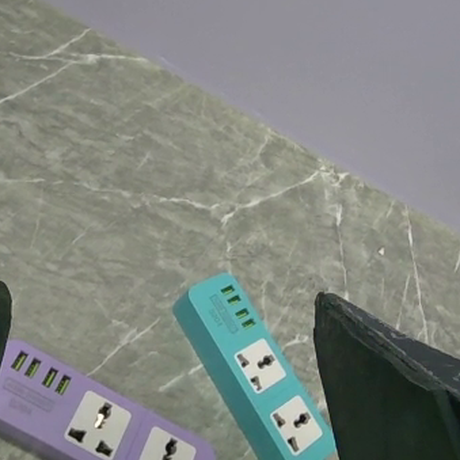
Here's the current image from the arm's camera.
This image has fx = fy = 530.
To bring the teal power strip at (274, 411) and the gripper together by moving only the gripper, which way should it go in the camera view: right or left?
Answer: Right.
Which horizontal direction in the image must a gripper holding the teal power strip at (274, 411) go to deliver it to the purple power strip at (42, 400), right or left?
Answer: Left.
